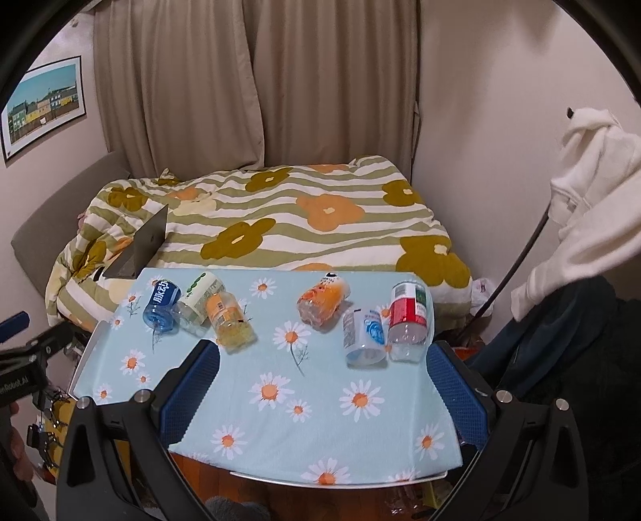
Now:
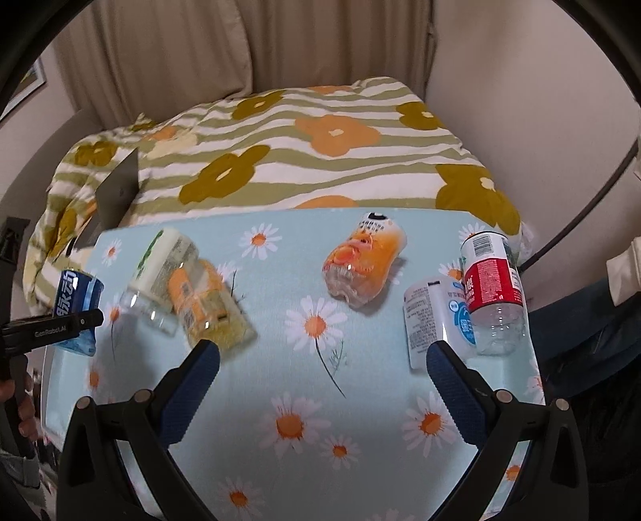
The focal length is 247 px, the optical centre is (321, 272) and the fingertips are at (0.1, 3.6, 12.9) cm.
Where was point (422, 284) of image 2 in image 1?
[351, 311]
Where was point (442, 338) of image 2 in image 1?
[358, 340]
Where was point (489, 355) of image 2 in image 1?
[406, 362]
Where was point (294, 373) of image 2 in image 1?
[275, 361]
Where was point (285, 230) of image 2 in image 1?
[279, 282]
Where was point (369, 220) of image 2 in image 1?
[326, 277]
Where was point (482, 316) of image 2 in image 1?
[394, 331]
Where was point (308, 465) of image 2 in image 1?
[277, 418]
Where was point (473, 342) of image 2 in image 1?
[380, 343]
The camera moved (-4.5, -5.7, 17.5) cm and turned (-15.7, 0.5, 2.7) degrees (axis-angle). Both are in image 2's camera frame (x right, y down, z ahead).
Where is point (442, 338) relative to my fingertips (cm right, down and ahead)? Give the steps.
Same point in image 1: (358, 340)
Lens distortion: too large to triangulate
Estimated depth ≈ 17.6 cm
Right of the camera ≈ 9.8 cm
Down from the camera ≈ 5.3 cm
From the fingertips = (right, down, depth) − fingertips = (9.8, 5.3, 17.6) − (0.1, 3.6, 12.9) = (9.7, 1.7, 4.7) cm
Between the fingers? no
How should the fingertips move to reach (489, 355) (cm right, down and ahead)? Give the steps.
Same point in image 1: (406, 362)
Lens distortion: too large to triangulate
Estimated depth ≈ 21.4 cm
Right of the camera ≈ 18.5 cm
Down from the camera ≈ 9.1 cm
From the fingertips = (right, down, depth) − fingertips = (18.5, 9.1, 21.4) − (0.1, 3.6, 12.9) = (18.4, 5.5, 8.5) cm
Between the fingers? no
